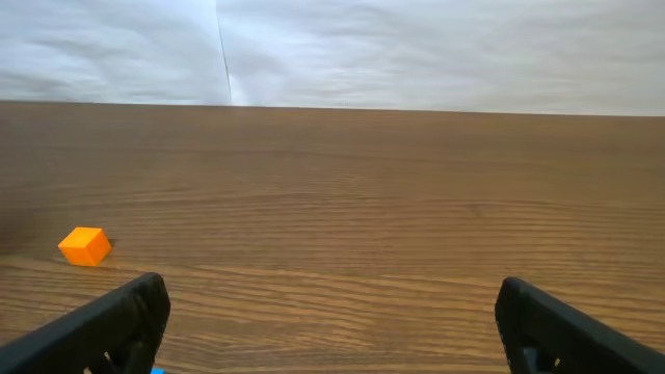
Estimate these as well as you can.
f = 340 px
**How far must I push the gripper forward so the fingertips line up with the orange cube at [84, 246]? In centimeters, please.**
Still 17.5 cm.

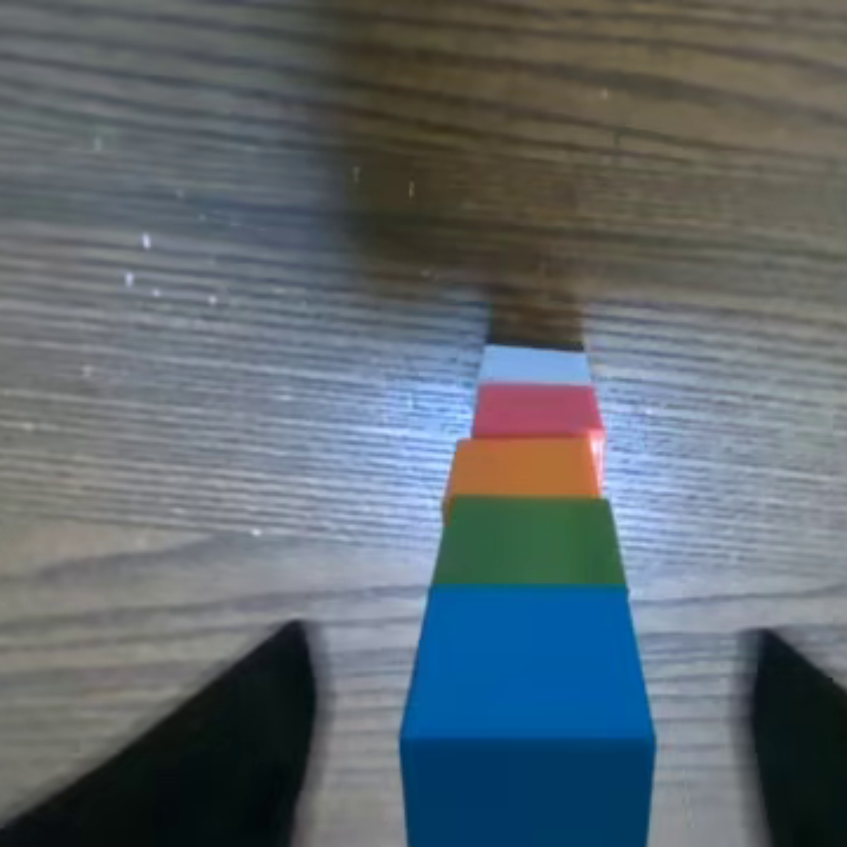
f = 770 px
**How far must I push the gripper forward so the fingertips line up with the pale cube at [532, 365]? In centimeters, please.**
Still 9.4 cm.

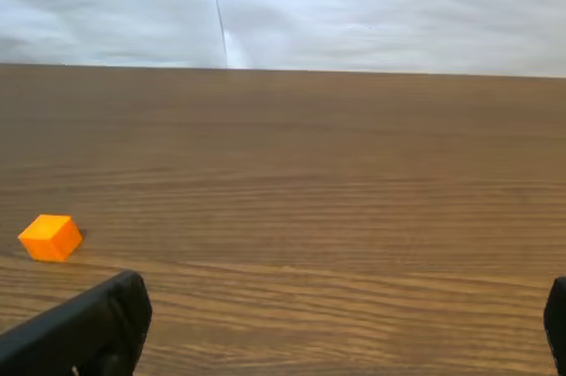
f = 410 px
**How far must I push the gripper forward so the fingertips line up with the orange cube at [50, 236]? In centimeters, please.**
Still 17.8 cm.

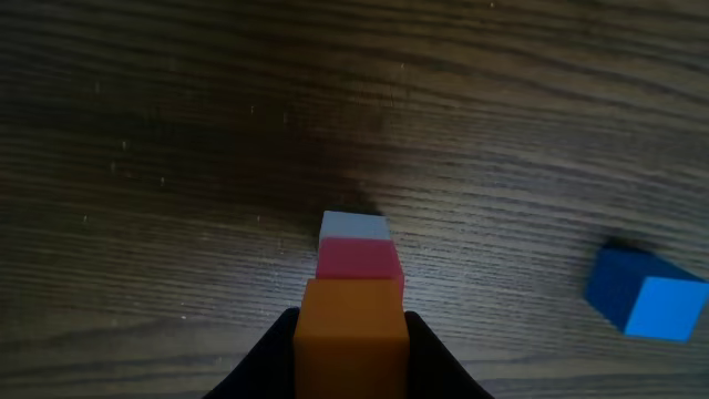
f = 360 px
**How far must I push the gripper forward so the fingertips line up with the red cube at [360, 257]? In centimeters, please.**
Still 2.5 cm.

